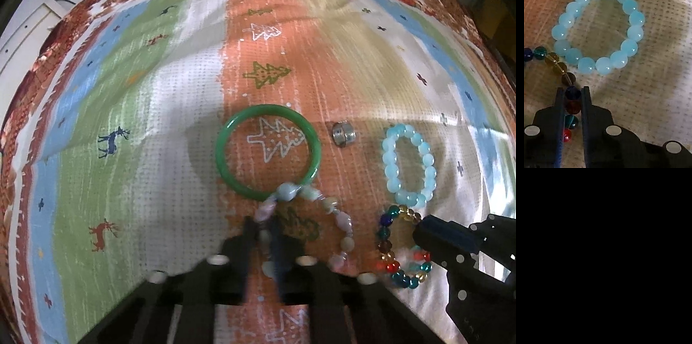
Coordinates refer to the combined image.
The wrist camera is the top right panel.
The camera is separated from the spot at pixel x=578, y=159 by 11.3 cm.
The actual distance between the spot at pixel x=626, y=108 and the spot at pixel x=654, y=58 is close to 3.8 cm.
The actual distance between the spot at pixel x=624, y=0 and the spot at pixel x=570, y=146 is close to 11.1 cm.
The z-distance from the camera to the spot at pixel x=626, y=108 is 12.2 cm.
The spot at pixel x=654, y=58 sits 12.8 cm from the camera.
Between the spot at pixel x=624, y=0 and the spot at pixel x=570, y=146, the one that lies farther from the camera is the spot at pixel x=624, y=0.
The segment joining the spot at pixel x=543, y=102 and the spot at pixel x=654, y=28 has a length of 9.3 cm.
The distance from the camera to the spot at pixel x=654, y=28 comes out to 13.3 cm.
